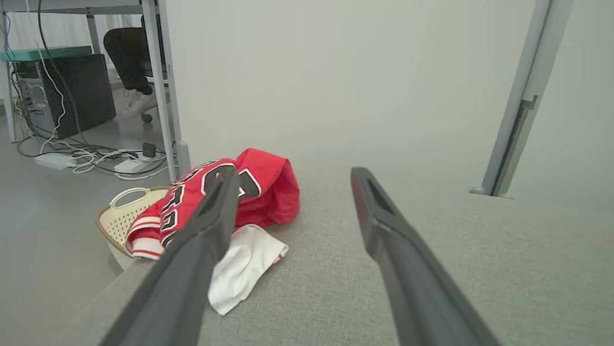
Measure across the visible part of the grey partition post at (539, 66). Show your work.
Actual span ≈ 7.2 cm
Opposite edges: (519, 60), (551, 70)
Span in the image = √((551 − 519)² + (70 − 60)²) = 34 px
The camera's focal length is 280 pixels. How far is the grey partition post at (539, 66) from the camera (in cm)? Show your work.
Depth = focal length × actual span / span in the image = 280 × 7.2 / 34 = 59.3 cm
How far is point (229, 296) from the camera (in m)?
0.268
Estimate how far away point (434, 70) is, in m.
0.718
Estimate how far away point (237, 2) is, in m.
0.792
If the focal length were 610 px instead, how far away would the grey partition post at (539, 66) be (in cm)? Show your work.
Depth = focal length × actual span / span in the image = 610 × 7.2 / 34 = 129.2 cm
